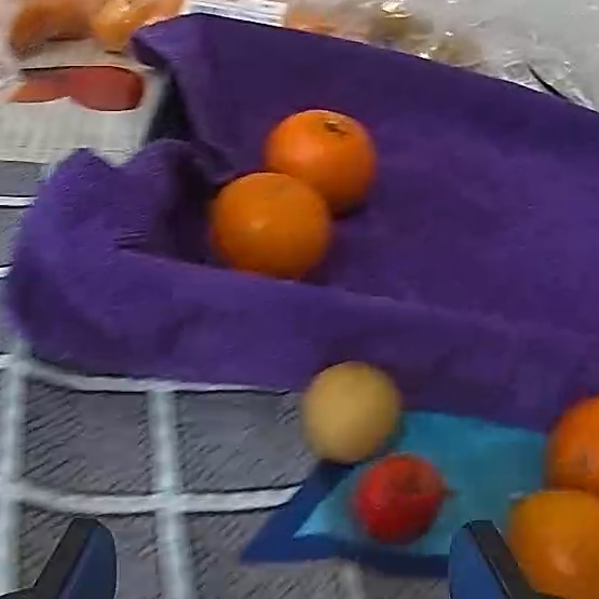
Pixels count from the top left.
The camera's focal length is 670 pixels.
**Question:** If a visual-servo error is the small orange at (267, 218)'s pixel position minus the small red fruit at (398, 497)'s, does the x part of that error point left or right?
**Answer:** Left.

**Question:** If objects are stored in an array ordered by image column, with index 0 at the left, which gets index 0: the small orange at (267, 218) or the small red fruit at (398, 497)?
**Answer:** The small orange.

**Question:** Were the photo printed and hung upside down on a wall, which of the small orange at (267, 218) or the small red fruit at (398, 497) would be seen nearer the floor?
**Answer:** The small orange.

